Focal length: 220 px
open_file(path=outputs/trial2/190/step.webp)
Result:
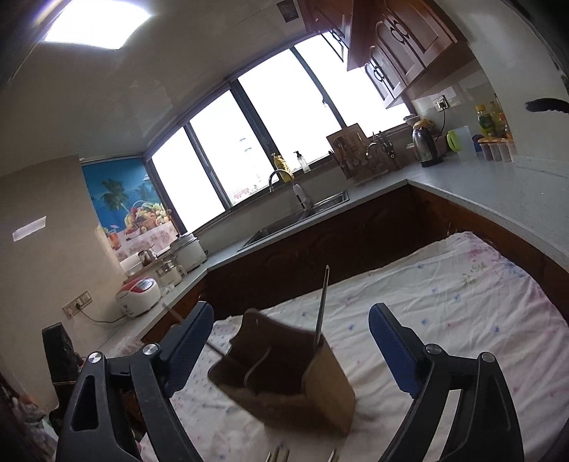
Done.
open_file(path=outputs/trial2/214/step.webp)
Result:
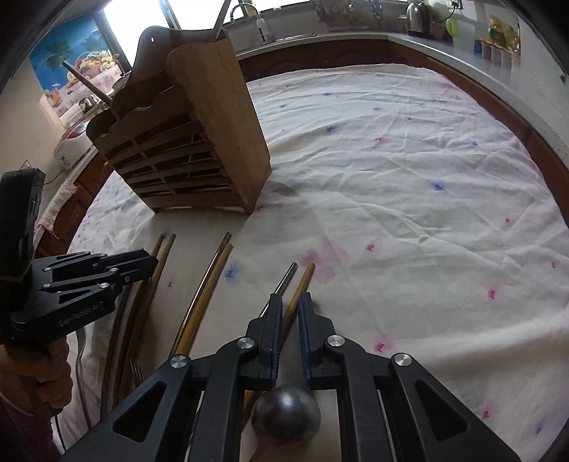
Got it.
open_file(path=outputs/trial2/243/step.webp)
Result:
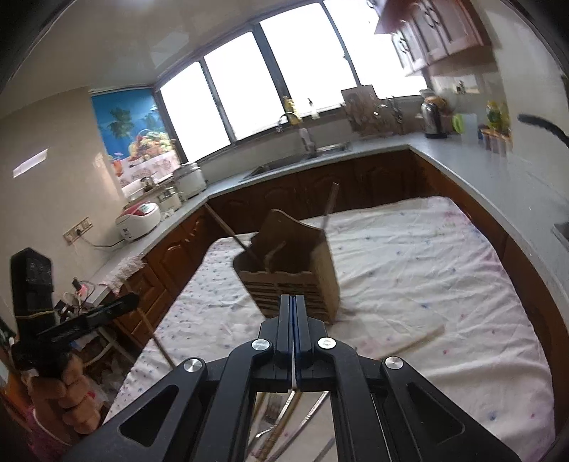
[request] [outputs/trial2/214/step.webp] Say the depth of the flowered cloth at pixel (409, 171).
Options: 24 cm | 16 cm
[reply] 16 cm
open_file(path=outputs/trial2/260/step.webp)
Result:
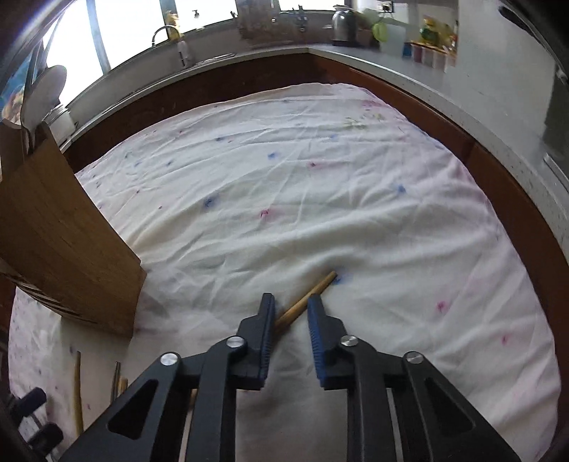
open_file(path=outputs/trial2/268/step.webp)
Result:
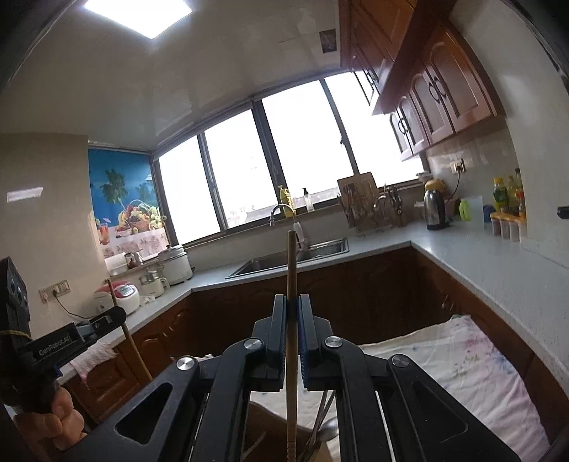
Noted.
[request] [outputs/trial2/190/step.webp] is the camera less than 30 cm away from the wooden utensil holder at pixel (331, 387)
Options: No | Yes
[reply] Yes
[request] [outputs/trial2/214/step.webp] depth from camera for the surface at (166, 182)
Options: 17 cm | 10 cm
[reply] 17 cm
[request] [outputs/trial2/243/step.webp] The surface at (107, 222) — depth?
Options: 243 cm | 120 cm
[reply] 120 cm
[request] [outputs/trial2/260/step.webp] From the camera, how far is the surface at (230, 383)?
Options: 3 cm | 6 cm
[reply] 6 cm
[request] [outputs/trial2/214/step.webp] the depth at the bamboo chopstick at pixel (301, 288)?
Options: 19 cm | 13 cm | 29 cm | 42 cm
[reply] 13 cm
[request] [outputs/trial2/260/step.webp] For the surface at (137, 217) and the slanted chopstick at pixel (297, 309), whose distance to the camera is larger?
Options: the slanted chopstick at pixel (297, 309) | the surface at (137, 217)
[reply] the surface at (137, 217)
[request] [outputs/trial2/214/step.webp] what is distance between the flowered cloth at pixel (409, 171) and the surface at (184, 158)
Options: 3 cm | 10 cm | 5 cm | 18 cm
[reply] 18 cm
